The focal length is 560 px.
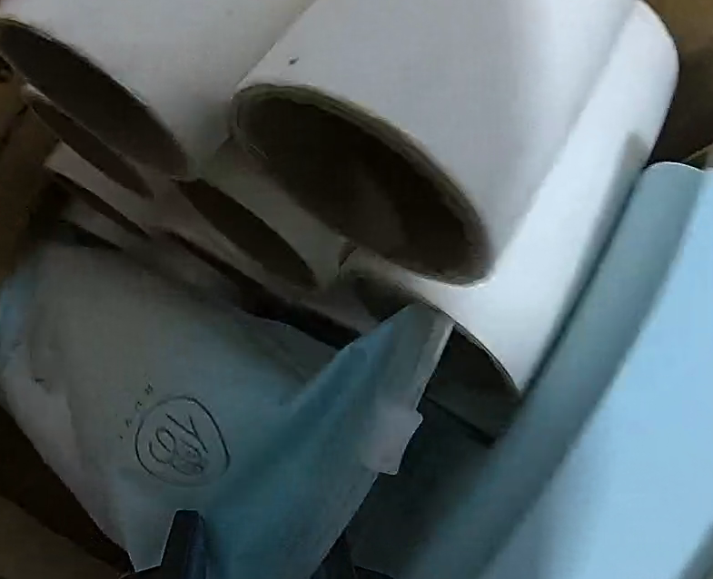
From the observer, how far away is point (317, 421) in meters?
0.097

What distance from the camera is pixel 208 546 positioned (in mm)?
99

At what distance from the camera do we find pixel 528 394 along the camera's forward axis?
0.375ft

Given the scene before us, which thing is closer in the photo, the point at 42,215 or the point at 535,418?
the point at 535,418

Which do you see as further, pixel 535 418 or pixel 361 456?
pixel 535 418

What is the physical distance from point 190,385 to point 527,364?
0.227 ft

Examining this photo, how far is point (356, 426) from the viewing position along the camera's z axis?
3.57 inches

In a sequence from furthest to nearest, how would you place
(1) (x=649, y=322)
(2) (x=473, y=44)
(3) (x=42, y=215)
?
(3) (x=42, y=215)
(1) (x=649, y=322)
(2) (x=473, y=44)

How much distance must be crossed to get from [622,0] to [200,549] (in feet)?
0.427

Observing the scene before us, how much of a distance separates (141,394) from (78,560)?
6.0 centimetres

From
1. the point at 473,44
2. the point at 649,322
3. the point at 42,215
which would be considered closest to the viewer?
the point at 473,44

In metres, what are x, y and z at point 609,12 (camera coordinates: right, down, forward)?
(0.046, -0.050, 0.084)

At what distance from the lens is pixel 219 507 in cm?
10.1

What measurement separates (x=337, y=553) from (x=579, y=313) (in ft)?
0.230

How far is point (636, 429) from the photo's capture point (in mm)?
94

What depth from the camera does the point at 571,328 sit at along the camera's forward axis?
11.4 centimetres

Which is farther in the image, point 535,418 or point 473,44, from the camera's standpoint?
point 535,418

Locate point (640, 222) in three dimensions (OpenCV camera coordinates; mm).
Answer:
(63, -17, 112)

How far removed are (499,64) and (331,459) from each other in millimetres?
69

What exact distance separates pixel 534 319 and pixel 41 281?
12.3 centimetres

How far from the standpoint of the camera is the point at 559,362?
113 mm

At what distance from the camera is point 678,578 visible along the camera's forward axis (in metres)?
0.091

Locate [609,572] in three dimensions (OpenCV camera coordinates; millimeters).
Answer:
(52, 52, 92)
